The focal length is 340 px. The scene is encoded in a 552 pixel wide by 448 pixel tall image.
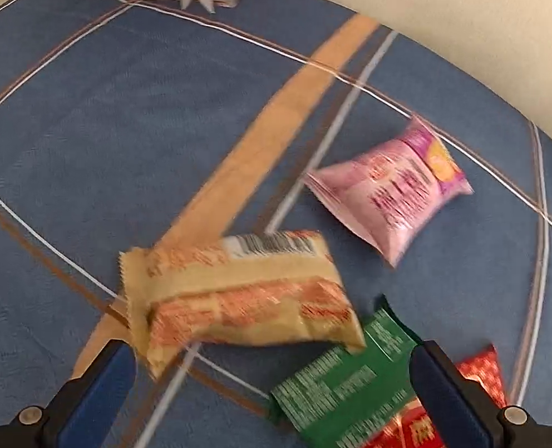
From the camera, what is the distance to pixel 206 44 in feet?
0.810

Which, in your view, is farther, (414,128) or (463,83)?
(463,83)

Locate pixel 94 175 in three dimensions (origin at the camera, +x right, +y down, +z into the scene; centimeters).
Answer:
(-10.3, -2.9, 17.6)

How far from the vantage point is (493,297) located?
189 mm

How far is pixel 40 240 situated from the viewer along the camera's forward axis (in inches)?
5.98

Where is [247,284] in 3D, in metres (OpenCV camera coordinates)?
(-0.010, 0.022, 0.124)

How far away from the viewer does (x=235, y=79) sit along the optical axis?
0.755ft

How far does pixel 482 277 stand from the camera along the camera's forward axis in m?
0.194

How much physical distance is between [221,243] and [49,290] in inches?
3.65

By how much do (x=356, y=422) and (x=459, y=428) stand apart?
0.183 ft

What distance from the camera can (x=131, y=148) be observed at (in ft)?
0.617

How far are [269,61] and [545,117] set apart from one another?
362mm

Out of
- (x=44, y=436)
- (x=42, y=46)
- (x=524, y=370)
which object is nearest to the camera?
(x=44, y=436)

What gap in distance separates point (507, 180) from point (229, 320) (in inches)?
10.18

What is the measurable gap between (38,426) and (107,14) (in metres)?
0.339

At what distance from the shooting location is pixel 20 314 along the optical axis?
0.434ft

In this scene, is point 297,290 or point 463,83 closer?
point 297,290

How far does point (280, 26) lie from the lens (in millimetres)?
279

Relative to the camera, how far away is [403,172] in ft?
0.578

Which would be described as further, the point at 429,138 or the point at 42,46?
the point at 42,46

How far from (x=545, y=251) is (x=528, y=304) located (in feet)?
0.196

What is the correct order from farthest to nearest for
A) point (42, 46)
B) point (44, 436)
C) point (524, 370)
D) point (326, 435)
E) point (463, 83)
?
point (463, 83), point (42, 46), point (524, 370), point (326, 435), point (44, 436)

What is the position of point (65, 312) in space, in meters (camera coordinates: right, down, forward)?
(-0.102, 0.041, 0.139)
